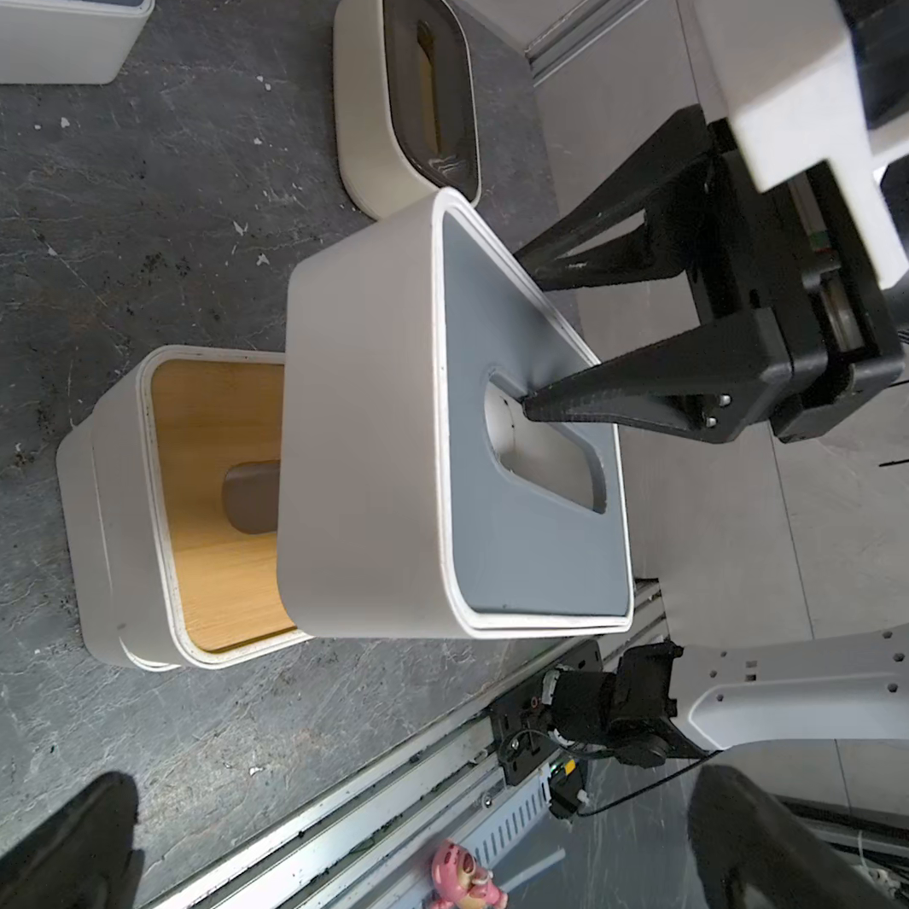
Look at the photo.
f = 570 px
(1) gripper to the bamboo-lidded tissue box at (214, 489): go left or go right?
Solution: I'm going with left.
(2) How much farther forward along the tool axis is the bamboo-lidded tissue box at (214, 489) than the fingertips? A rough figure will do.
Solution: About 15 cm along the axis.
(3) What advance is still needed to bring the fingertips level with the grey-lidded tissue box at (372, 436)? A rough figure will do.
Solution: 7 cm along the approach axis.
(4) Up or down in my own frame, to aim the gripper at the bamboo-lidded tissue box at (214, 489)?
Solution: You'd move down.
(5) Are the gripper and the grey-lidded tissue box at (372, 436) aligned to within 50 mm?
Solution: yes
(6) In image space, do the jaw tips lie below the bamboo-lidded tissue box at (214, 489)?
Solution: Yes.
